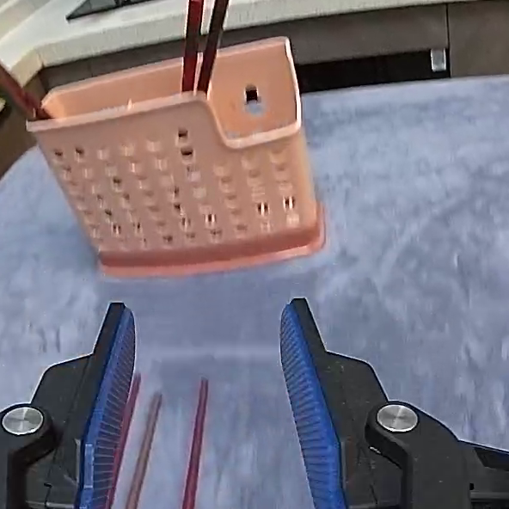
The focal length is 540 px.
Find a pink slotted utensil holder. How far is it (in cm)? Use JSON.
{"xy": [181, 169], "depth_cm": 35.7}
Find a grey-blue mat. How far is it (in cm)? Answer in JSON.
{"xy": [461, 229], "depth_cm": 36.3}
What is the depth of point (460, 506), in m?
0.057
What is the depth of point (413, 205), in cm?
40.0
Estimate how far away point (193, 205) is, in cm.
37.4
